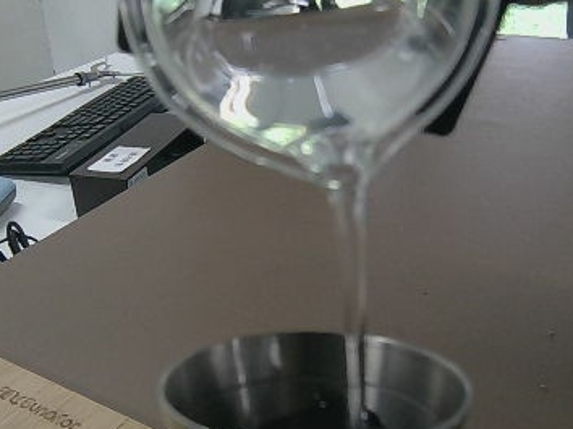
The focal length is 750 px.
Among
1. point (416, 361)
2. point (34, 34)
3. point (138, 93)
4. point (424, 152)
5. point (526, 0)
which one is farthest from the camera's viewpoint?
point (34, 34)

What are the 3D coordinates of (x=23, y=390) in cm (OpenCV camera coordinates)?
(-16.6, 11.2, 46.4)

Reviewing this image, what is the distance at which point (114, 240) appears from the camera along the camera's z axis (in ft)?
2.21

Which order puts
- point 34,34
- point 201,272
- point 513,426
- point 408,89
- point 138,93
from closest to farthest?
point 408,89, point 513,426, point 201,272, point 138,93, point 34,34

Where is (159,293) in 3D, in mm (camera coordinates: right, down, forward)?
(-101, 63, 590)

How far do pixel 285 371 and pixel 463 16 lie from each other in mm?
96

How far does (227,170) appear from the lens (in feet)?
2.65

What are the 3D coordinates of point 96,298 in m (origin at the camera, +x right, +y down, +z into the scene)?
(-0.151, 0.067, 0.588)

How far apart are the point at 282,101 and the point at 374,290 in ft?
1.37

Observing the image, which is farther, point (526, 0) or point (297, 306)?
point (297, 306)

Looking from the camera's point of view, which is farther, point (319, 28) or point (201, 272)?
point (201, 272)

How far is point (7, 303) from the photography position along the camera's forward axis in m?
0.58

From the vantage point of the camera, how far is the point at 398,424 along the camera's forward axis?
0.12m

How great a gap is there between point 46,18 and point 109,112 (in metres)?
1.15

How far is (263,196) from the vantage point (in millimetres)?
745

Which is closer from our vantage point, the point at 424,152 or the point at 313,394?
the point at 313,394

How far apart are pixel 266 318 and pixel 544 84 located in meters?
0.63

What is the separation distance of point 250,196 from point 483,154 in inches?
10.06

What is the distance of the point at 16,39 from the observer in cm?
228.7

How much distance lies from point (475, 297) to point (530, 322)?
0.150ft

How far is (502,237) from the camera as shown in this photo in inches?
25.56

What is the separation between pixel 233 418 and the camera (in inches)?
4.86

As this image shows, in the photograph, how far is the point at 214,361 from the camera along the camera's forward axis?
0.12 metres
